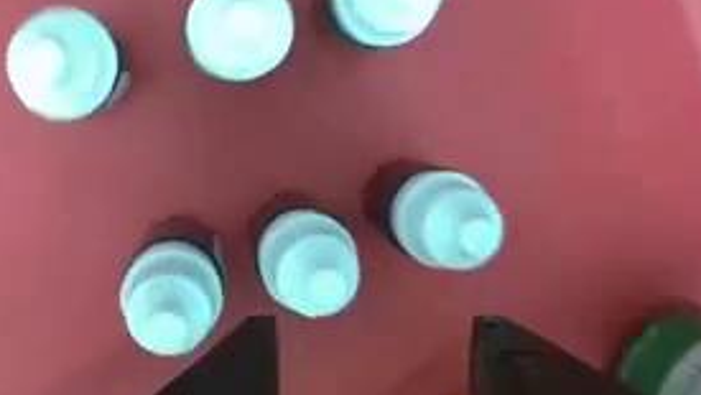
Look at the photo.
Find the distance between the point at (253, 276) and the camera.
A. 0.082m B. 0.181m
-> B
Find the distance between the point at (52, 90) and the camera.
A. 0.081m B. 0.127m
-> B
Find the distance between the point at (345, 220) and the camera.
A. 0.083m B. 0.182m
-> B
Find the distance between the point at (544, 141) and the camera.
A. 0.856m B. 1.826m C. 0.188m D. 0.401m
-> C
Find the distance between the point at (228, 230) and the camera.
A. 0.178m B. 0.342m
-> A
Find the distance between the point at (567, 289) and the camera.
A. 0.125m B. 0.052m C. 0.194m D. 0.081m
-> C
